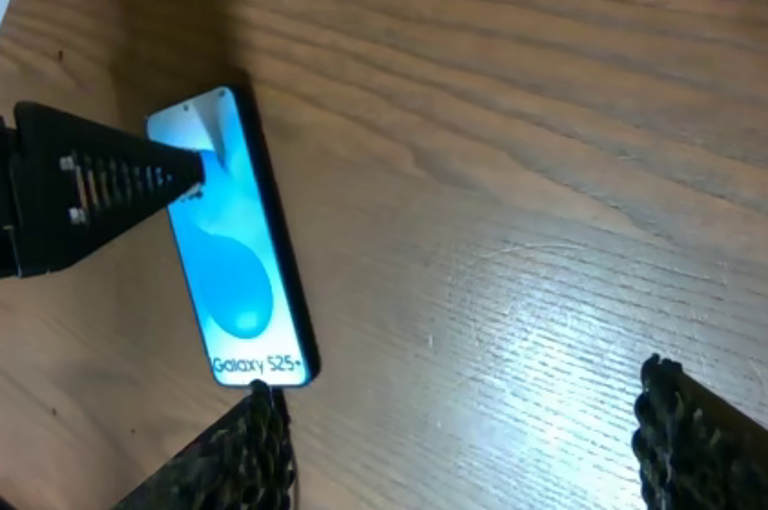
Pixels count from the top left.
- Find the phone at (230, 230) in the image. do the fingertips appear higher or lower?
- lower
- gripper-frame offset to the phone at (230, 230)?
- 10.9 centimetres to the left; 6.1 centimetres down; 20.0 centimetres forward
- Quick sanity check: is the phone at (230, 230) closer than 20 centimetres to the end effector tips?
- no
